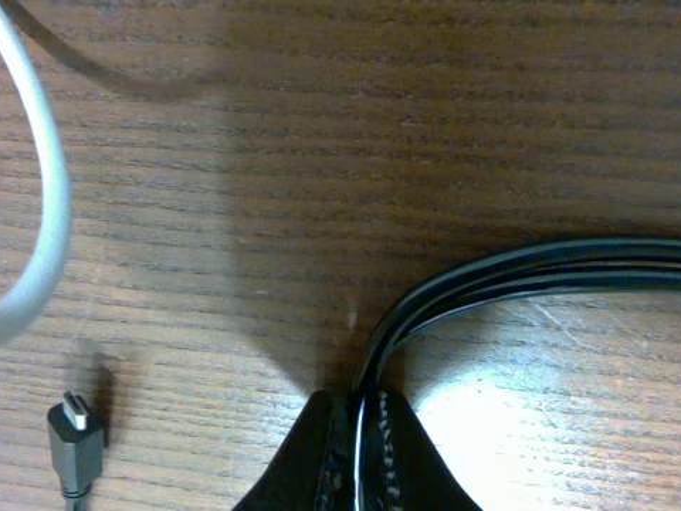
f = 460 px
Input: What's the 3D distance the spot at pixel 409,200 to the spot at pixel 183,171? Round it.
Output: approx. 4 cm
Input: Can you tell me which is farther away, the spot at pixel 230,376 or the spot at pixel 409,200?
Output: the spot at pixel 230,376
Input: need distance the spot at pixel 383,250 to the spot at pixel 229,253
Round it.
Output: approx. 3 cm
Input: How far is the spot at pixel 229,253 from where the picture was taken? Round it.
Output: approx. 8 cm
